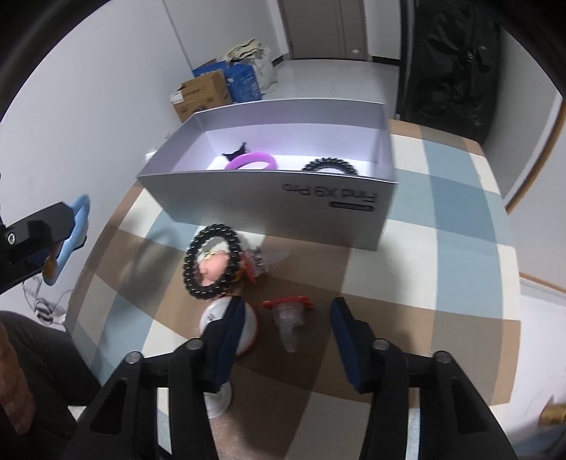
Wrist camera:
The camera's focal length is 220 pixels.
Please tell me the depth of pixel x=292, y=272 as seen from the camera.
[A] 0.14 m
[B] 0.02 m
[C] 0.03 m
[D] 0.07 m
[A] 0.14 m
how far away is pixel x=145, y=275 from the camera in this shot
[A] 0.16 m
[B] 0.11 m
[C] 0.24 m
[A] 0.16 m
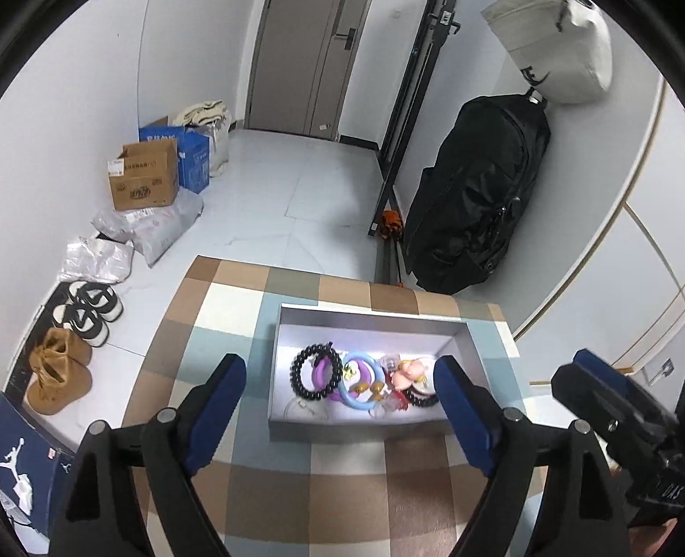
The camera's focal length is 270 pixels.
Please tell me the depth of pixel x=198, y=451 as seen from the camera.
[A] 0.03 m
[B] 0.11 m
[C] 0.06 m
[C] 0.06 m
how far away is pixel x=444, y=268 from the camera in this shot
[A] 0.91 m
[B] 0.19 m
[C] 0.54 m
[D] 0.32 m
[C] 0.54 m
